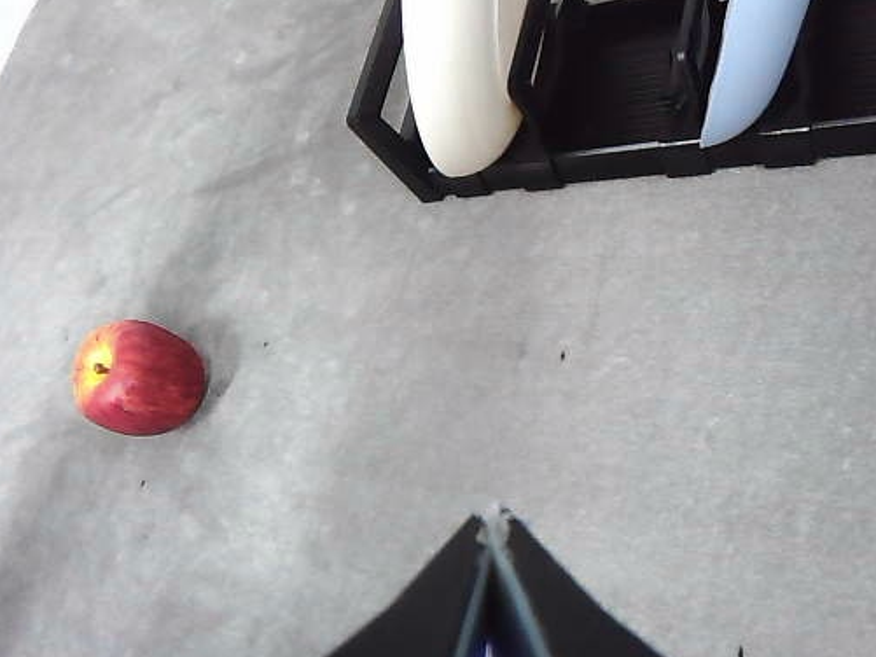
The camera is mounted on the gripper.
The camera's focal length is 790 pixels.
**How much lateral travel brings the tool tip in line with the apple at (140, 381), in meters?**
left: 0.217

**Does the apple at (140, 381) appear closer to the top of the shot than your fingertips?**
yes

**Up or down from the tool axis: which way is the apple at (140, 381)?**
down

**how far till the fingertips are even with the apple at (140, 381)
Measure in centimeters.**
32.9

